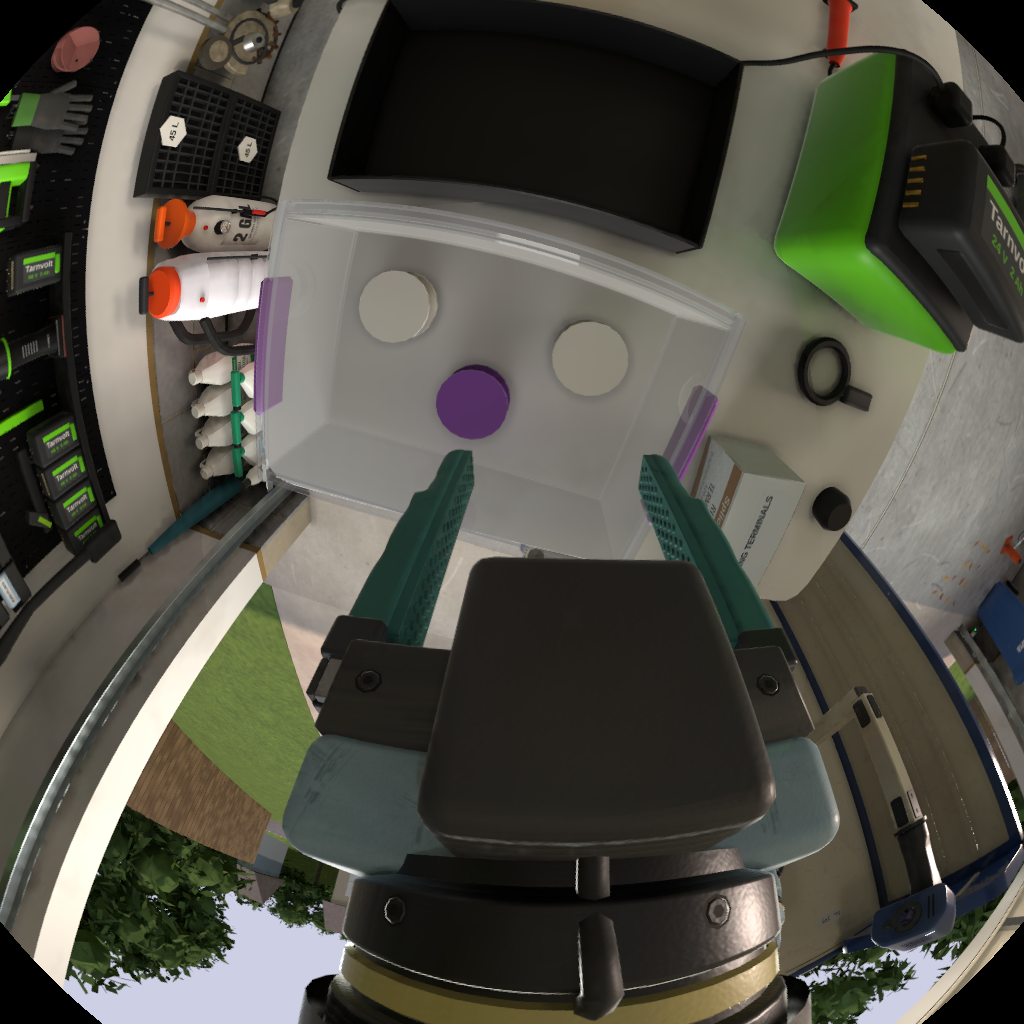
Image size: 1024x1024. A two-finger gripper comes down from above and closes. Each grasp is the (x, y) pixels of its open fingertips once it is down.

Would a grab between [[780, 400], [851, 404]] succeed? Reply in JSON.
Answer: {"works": false, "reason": "finger_hits_object"}

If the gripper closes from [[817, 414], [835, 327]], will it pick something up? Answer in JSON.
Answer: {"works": true}

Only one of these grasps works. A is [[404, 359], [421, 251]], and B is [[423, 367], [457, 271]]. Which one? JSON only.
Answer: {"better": "A", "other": "slips"}

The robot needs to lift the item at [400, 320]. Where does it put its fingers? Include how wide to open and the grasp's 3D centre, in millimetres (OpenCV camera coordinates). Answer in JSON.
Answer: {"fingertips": [[396, 258], [409, 352]], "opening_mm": 73, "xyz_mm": [-79, -150, 253]}

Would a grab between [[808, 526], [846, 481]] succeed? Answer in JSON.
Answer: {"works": true}

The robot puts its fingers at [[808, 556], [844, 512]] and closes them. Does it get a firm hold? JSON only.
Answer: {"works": false, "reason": "slips"}

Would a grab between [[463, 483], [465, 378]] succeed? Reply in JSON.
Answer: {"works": false, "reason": "finger_hits_object"}

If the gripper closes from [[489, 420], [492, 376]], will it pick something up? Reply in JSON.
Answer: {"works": false, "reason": "too_narrow"}

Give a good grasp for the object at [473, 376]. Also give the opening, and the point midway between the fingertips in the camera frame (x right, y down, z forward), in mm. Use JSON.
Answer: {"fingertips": [[434, 374], [516, 421]], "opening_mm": 72, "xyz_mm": [-27, -86, 289]}

